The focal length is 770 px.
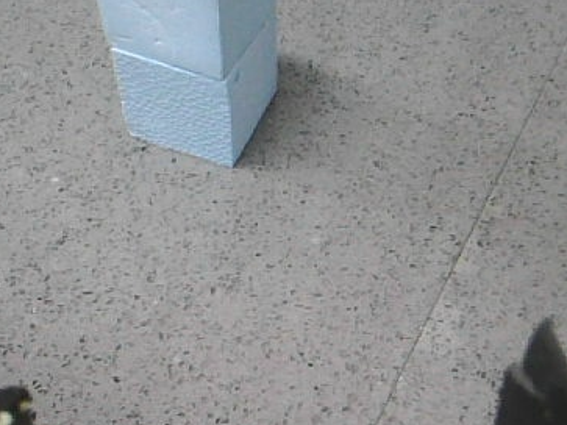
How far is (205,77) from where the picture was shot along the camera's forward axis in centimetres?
34.2

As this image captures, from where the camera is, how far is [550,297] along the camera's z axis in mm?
347

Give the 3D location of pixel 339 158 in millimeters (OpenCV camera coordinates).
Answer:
(29, -27, 393)

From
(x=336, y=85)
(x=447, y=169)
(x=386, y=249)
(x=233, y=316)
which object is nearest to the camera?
(x=233, y=316)

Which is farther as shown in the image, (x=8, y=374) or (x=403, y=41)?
(x=403, y=41)

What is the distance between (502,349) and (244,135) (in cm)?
16.0

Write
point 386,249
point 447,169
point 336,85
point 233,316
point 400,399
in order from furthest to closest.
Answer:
point 336,85, point 447,169, point 386,249, point 233,316, point 400,399

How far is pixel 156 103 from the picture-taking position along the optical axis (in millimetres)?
370

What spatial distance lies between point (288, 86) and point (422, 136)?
78 mm

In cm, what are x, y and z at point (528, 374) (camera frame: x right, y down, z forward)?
(3.6, 2.4, 11.4)

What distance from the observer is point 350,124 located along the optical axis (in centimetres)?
40.7

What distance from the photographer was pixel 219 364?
323 millimetres

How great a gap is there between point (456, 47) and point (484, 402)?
0.21 meters

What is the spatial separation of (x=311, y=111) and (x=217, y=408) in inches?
6.79

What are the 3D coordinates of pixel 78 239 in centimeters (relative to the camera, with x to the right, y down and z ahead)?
(-9.7, 1.3, 36.0)

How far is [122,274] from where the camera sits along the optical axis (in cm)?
34.8

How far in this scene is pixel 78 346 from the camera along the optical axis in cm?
32.6

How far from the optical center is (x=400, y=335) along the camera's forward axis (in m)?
0.33

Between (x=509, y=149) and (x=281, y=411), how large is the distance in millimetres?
184

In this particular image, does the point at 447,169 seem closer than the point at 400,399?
No

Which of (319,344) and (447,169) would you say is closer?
(319,344)

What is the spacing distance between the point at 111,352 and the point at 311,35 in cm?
22.3

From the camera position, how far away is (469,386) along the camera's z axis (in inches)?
12.64
